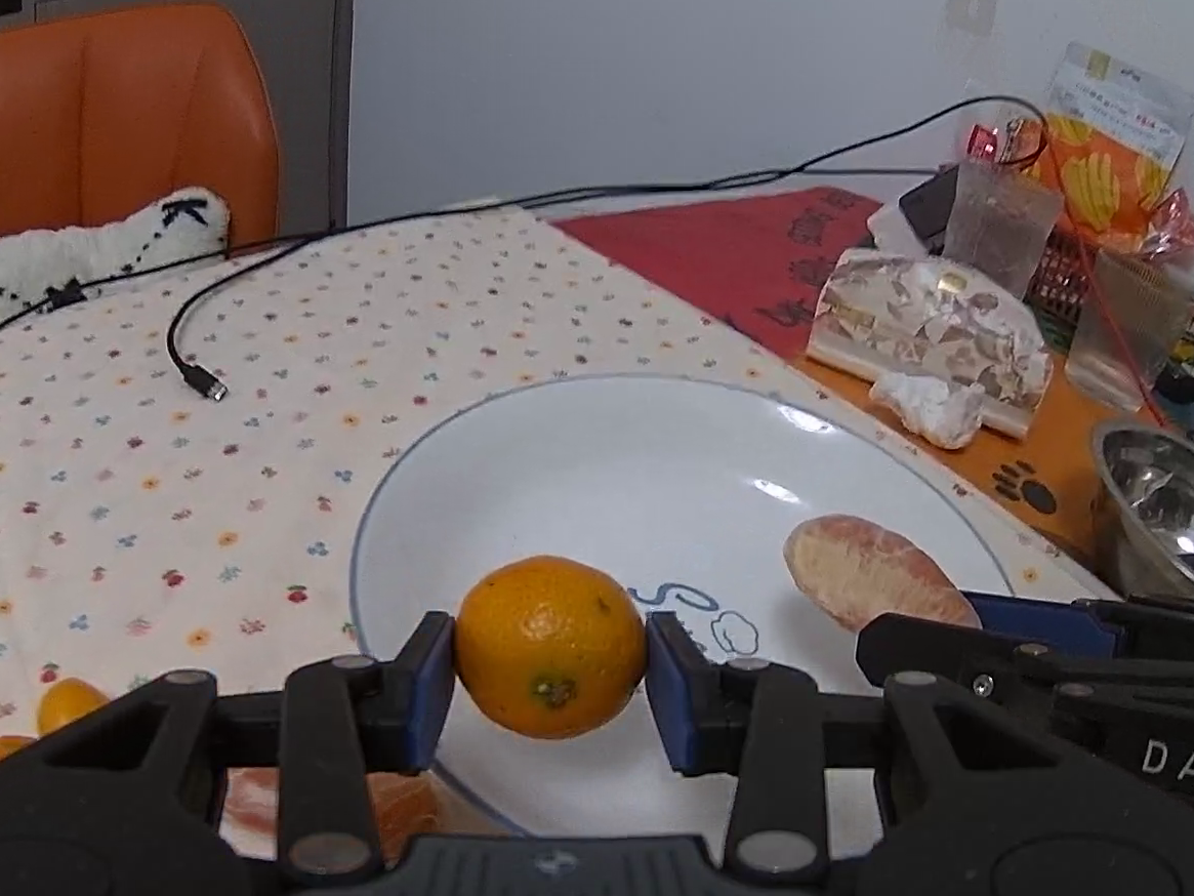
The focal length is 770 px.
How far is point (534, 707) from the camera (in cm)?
13.6
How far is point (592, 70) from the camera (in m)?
1.061
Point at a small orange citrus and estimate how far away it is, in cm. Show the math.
Position in the image: (547, 636)
Edges: (455, 647), (644, 647)
Size in pixels = 644 - 455 = 189 px
True size: about 3.6 cm
Distance from the camera = focal length * true size / size in pixels = 770 * 3.6 / 189 = 14.7 cm
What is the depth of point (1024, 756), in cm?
7.2
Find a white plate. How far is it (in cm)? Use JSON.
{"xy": [677, 488], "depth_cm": 28.2}
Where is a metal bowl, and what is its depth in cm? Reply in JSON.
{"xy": [1167, 506], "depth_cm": 30.2}
